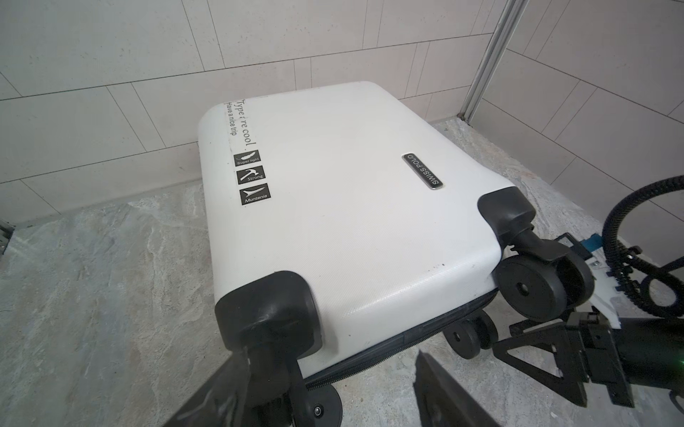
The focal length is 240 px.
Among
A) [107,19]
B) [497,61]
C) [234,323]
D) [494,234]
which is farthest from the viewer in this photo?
[497,61]

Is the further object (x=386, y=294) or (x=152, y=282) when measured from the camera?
(x=152, y=282)

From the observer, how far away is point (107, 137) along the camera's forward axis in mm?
453

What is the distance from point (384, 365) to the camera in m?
0.336

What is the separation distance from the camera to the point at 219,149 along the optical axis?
0.264 metres

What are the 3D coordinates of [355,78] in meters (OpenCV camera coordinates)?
(0.058, -0.329, 0.567)

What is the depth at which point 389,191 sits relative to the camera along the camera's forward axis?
9.03 inches

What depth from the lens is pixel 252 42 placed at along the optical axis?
1.448 feet

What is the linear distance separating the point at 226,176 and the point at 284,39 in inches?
14.37

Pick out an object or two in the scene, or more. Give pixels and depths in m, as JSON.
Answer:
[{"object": "black corner cap", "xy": [269, 310], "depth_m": 0.154}]

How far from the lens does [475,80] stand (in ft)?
2.358

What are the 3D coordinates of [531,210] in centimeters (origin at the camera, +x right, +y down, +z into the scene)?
(18.5, -1.4, 22.0)

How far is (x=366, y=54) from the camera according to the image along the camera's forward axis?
1.768ft

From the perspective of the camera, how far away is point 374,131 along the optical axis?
11.47 inches

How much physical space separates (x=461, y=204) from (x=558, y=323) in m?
0.153

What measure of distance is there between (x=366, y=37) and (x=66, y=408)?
0.754 meters

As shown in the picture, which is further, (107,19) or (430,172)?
(107,19)

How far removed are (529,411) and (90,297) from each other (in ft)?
2.165
